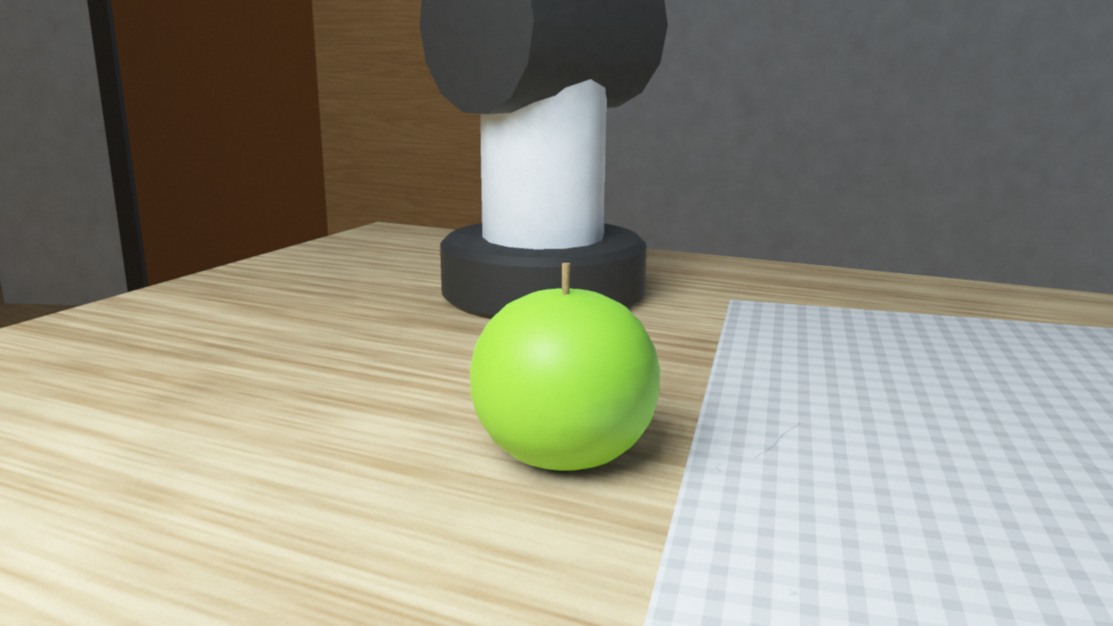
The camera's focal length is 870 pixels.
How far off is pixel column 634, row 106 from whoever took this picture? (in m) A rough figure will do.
2.6 m.

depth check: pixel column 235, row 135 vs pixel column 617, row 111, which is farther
Pixel column 617, row 111.

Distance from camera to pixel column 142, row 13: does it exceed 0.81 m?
Yep.

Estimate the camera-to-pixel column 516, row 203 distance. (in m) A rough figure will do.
0.5 m.

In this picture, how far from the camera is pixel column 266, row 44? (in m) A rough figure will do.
1.7 m.

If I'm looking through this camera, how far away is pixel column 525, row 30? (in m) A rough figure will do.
0.4 m.

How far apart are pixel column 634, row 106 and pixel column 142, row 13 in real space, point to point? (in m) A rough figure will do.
1.3 m.

